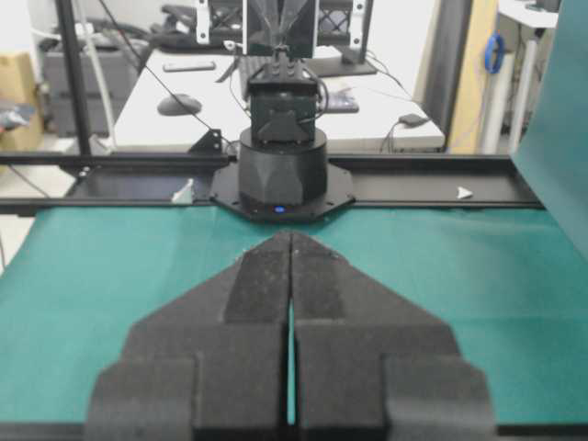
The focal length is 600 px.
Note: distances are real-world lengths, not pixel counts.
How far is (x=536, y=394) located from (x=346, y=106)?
31.81 inches

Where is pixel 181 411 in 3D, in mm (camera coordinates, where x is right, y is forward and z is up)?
(-14, 78, -24)

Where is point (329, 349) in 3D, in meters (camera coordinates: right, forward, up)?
(0.006, 0.089, -0.018)

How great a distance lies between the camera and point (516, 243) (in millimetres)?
753

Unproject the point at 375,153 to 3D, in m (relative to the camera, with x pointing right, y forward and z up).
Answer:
(0.137, 0.964, 0.122)

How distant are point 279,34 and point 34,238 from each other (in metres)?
0.388

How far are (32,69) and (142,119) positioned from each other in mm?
2391

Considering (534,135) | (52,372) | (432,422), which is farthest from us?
(534,135)

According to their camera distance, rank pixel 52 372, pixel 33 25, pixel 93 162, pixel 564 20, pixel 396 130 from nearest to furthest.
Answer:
pixel 52 372 → pixel 564 20 → pixel 93 162 → pixel 396 130 → pixel 33 25

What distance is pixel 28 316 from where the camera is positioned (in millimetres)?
602

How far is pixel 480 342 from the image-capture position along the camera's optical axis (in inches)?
22.99

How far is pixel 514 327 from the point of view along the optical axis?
23.83 inches

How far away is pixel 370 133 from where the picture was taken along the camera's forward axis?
109.8cm

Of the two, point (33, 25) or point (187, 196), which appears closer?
point (187, 196)

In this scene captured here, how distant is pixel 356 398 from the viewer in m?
0.078

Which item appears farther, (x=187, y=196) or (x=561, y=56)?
(x=187, y=196)

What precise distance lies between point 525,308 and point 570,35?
0.315 m

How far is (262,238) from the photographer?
2.456ft

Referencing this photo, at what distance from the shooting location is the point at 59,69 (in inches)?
119.99

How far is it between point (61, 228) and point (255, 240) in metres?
0.250

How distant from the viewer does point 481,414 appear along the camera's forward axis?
3.06 inches

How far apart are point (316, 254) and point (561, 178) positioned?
71.0cm

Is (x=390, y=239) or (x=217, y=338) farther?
(x=390, y=239)
